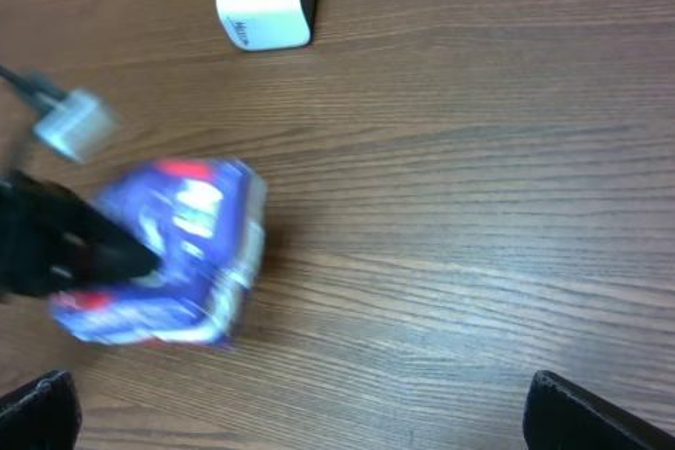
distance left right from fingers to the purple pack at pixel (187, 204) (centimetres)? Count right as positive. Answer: -7.8
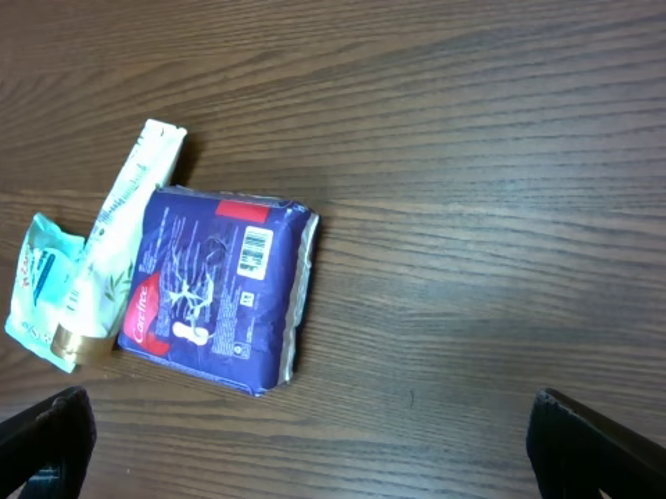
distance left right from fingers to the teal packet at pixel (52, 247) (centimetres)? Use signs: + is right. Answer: -23.2
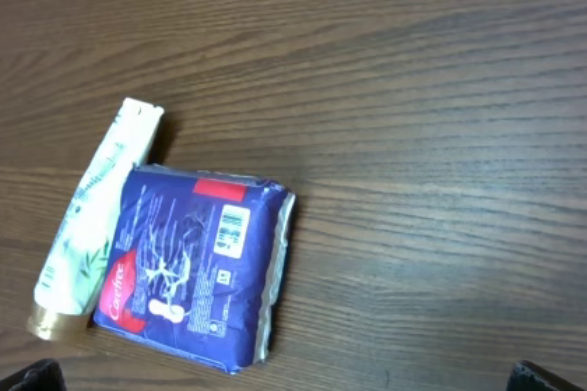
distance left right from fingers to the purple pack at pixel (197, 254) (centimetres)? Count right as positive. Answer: -5.7
